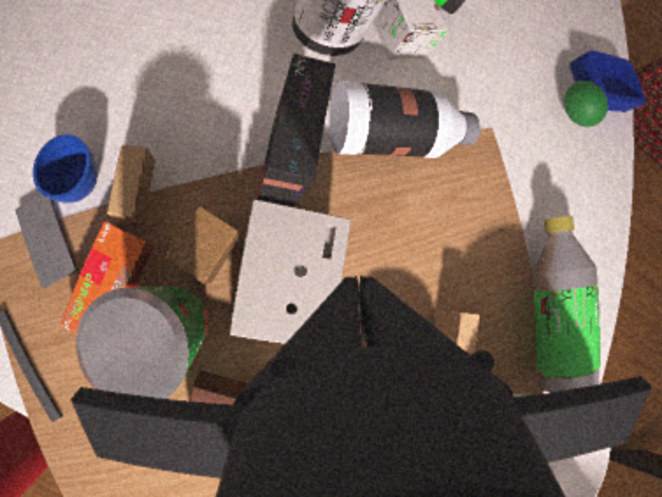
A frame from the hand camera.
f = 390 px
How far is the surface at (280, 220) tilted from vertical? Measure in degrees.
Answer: 90
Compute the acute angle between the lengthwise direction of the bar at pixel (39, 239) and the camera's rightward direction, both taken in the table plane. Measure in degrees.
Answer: 63
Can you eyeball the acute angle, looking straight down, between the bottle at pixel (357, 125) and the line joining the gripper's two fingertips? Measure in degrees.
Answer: 4
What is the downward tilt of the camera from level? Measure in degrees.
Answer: 75
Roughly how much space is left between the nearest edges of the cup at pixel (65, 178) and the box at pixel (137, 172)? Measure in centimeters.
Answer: 2
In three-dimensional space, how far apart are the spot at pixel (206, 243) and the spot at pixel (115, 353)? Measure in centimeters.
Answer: 9
